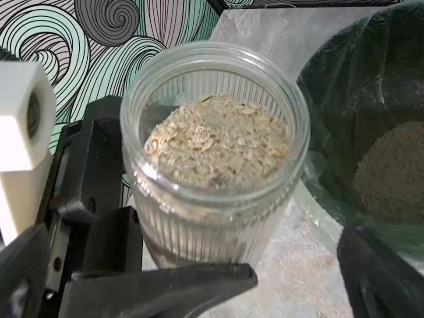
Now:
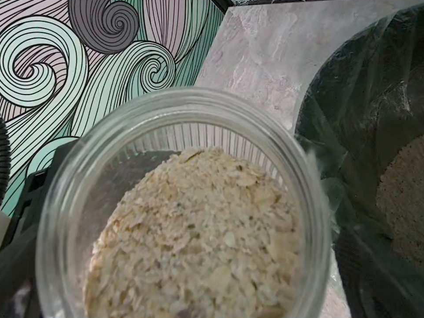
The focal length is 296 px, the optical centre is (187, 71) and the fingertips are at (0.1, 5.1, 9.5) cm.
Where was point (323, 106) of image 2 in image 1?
[312, 90]
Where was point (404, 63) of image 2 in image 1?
[380, 58]
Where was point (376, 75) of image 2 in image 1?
[357, 68]
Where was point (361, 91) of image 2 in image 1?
[343, 82]
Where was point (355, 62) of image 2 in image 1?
[339, 55]
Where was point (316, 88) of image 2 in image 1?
[306, 75]
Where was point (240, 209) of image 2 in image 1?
[246, 126]
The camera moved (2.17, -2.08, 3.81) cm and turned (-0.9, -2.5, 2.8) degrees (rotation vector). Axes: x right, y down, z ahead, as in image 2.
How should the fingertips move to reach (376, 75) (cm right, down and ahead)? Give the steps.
Match in image 1: (357, 68)
Lens distortion: small
Corrected for the turn = (357, 68) rotated by (0.9, 2.5, -2.8) degrees = (374, 54)
Disparity in y = 54 - 75 = -21 px
Pixels from centre = 54 - 71 = -17 px
Depth = (focal length × move down - pixels from centre × move ahead) / disparity = (296 × (-2.08) - (-17) × 3.81) / (-21) = (-615.68 - (-64.77)) / (-21) = -550.91 / (-21) = 26.2 cm
Right of the camera = (x - centre x) × depth / focal length = (376 - 187) × 26.2 / 296 = 16.7 cm
Down from the camera = (y - centre y) × depth / focal length = (75 - 71) × 26.2 / 296 = 0.4 cm
From the fingertips = (right, down, depth) - fingertips = (16.7, 0.4, 26.2) - (0.1, 5.1, 9.5) = (16.6, -4.7, 16.7) cm
If I closed now, would that point be between the fingertips? no
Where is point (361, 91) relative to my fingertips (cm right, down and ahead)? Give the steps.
Match in image 1: (343, 82)
Lens distortion: small
Corrected for the turn = (343, 82) rotated by (0.9, 2.5, -2.8) degrees = (360, 69)
Disparity in y = 69 - 91 = -22 px
Pixels from centre = 69 - 71 = -2 px
Depth = (focal length × move down - pixels from centre × move ahead) / disparity = (296 × (-2.08) - (-2) × 3.81) / (-22) = (-615.68 - (-7.62)) / (-22) = -608.06 / (-22) = 27.6 cm
Right of the camera ≈ 16.2 cm
Down from the camera ≈ 1.7 cm
From the fingertips = (right, down, depth) - fingertips = (16.2, 1.7, 27.6) - (0.1, 5.1, 9.5) = (16.1, -3.4, 18.1) cm
If I closed now, would that point be between the fingertips? no
